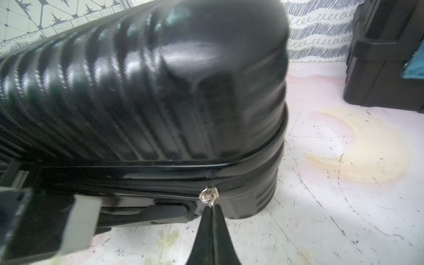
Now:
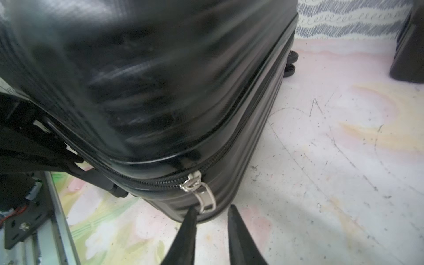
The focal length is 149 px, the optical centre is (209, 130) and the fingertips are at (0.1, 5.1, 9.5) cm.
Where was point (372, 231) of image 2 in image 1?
out of view
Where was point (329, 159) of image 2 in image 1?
[296, 199]
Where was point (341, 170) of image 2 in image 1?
[309, 212]
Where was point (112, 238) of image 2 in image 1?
out of view
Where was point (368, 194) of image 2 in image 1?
[337, 240]
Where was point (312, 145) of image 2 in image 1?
[279, 183]
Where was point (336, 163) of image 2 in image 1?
[303, 204]
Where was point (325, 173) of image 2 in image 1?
[293, 217]
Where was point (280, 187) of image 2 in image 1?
[249, 241]
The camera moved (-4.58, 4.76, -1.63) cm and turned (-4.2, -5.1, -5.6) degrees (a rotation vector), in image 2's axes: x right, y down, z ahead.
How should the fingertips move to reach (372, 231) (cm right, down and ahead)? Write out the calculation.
Same point in image 1: out of view, so can't triangulate
Depth by eye ≈ 16.3 cm
Right of the camera ≈ 17.9 cm
Down from the camera ≈ 10.4 cm
Offset = (right, down, depth) − fingertips = (17.9, 10.4, 16.3) − (0.1, 5.1, 9.5) = (17.8, 5.3, 6.8) cm
Between the fingers? no
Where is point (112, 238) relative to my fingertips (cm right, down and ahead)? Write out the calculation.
Same point in image 1: out of view, so can't triangulate
Depth by eye ≈ 22.6 cm
Right of the camera ≈ -14.9 cm
Down from the camera ≈ 15.4 cm
Offset = (right, down, depth) − fingertips = (-14.9, 15.4, 22.6) − (0.1, 5.1, 9.5) = (-15.0, 10.3, 13.1) cm
Between the fingers? no
